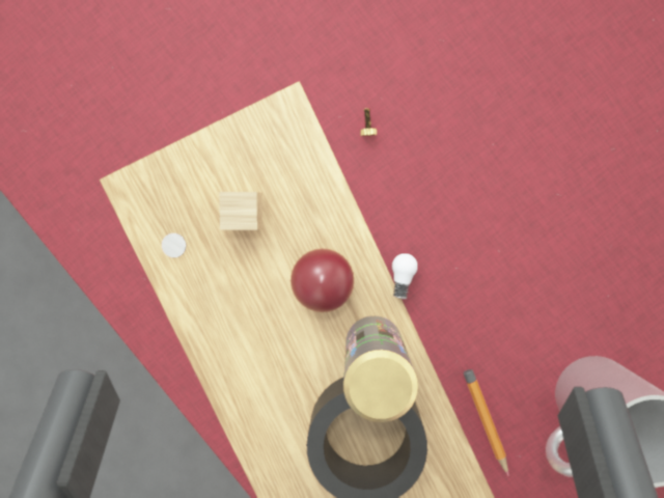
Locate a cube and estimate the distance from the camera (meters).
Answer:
(241, 210), 0.516 meters

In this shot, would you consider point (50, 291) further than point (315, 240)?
Yes

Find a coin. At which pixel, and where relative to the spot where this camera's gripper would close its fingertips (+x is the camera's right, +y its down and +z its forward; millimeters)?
(173, 245), offset (-149, -35, 419)

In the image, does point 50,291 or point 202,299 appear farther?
point 50,291

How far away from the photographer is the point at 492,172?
0.540m

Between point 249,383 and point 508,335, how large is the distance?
0.248 m

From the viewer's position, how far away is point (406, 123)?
1.766 feet

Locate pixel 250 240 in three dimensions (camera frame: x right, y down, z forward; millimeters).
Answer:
(-76, -8, 551)

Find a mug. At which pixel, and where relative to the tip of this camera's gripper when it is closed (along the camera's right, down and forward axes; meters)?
[633,391], offset (0.230, 0.077, 0.322)

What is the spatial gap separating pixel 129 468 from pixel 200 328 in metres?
0.956

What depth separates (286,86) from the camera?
0.539m

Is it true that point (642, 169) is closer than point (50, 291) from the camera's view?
Yes

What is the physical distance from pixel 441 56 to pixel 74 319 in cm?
108.9

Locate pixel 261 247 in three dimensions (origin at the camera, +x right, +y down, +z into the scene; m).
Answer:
(-0.065, -0.001, 0.551)

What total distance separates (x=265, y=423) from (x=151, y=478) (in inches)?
36.47

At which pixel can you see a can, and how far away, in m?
[378,370], 0.421 m

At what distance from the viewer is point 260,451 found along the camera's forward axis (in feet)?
1.864

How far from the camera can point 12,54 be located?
1.788ft

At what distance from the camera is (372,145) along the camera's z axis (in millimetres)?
541

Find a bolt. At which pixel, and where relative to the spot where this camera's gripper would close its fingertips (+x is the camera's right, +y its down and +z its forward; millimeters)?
[367,125], offset (31, -143, 398)

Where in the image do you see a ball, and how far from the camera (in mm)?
(322,280), 495 mm

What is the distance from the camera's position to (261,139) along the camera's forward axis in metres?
0.543

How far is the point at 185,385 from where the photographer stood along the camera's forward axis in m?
0.566
